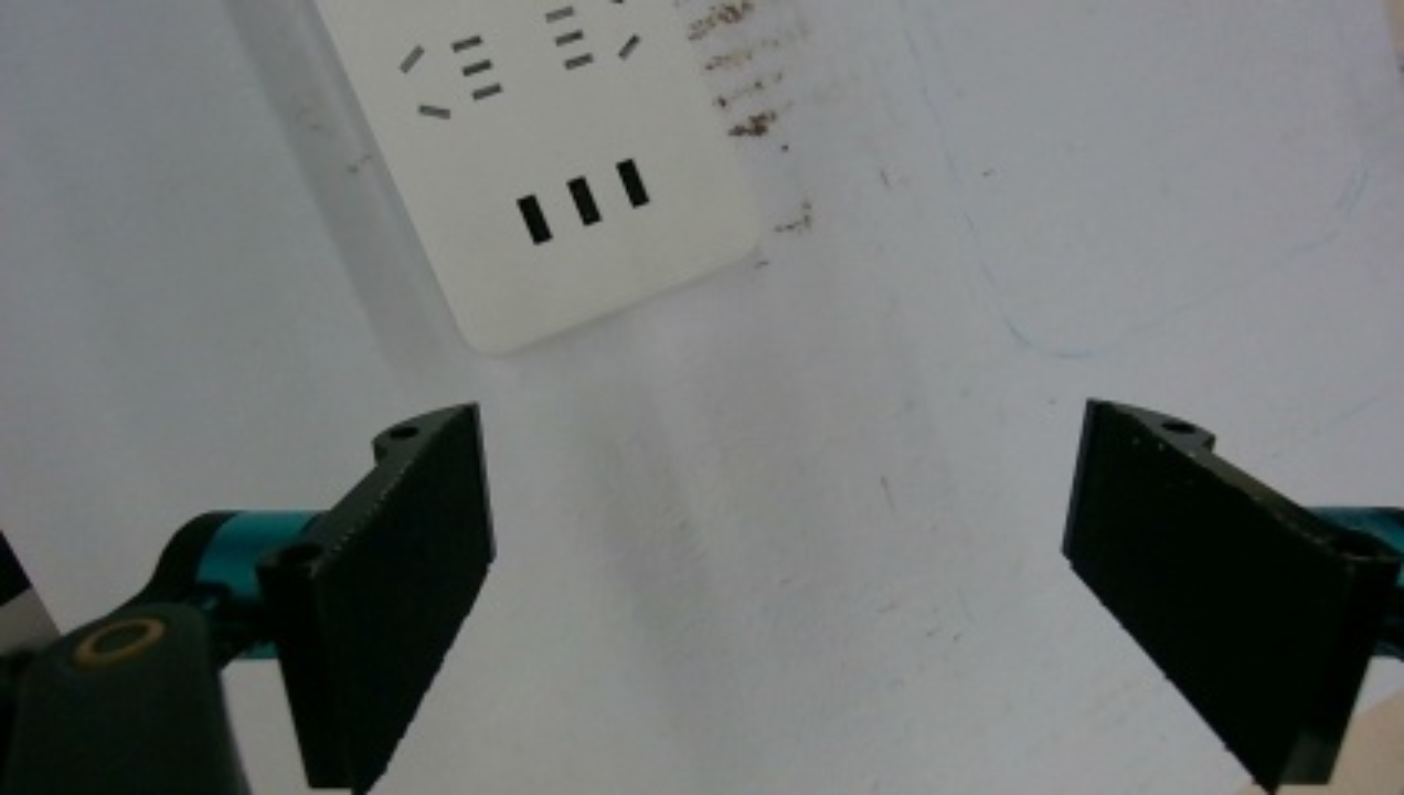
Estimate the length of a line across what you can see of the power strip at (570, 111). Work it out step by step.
Real size ≈ 8.3 cm
Edge pixels: (397, 184), (693, 61)
Size in pixels = √((693 - 397)² + (184 - 61)²) = 321 px
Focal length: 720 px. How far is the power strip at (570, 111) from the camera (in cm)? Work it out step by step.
Depth = focal length × real size / size in pixels = 720 × 8.3 / 321 = 18.6 cm
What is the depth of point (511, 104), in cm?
18.3
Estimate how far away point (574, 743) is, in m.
0.22
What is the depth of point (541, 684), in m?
0.22
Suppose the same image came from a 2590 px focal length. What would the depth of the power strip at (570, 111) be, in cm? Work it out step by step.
Depth = focal length × real size / size in pixels = 2590 × 8.3 / 321 = 67.0 cm
